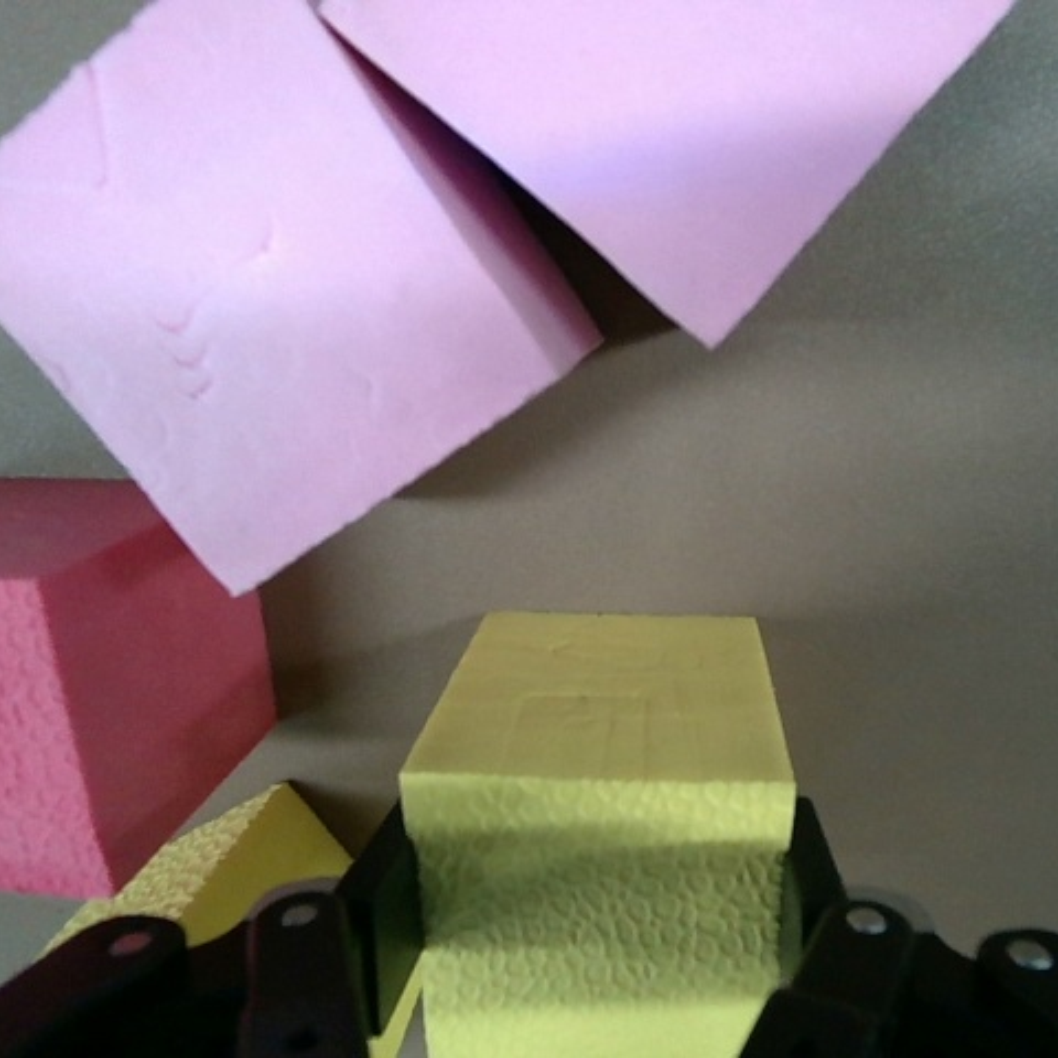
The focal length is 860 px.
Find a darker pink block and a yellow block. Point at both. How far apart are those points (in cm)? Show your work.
Darker pink block: at (106, 671), depth ≈ 14.2 cm
Yellow block: at (600, 781), depth ≈ 13.1 cm
Difference across the image ≈ 8.5 cm
Depth difference = 14.2 − 13.1 = 1.1 cm
Straight-line distance = √(difference across the image² + depth difference²) = √(8.5² + 1.1²) = 8.6 cm
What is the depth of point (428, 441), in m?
0.12
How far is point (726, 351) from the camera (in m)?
0.17
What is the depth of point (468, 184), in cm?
11.9
